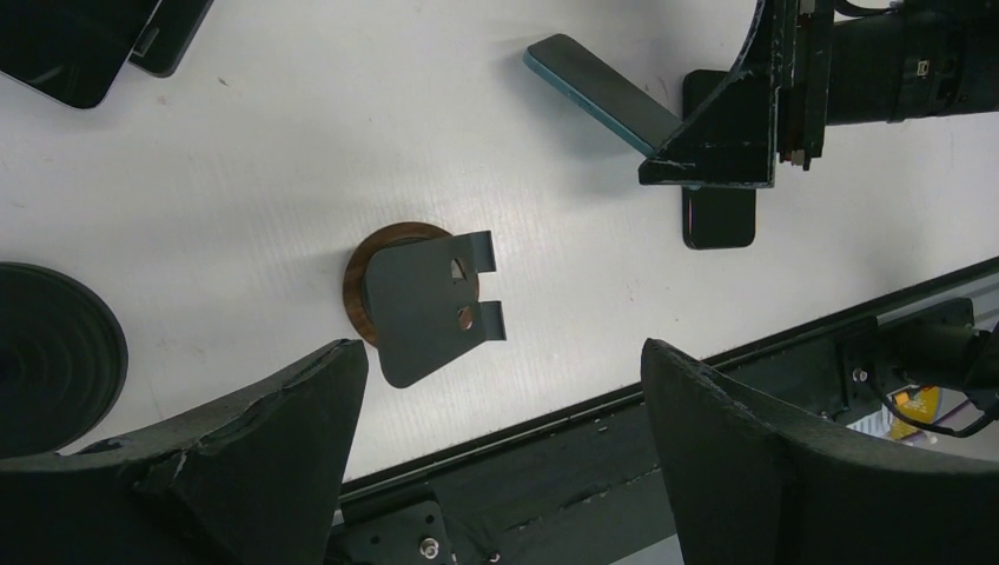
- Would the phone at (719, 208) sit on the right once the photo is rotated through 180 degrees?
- no
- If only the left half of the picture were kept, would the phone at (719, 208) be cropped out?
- yes
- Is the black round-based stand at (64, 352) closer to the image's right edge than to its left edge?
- no
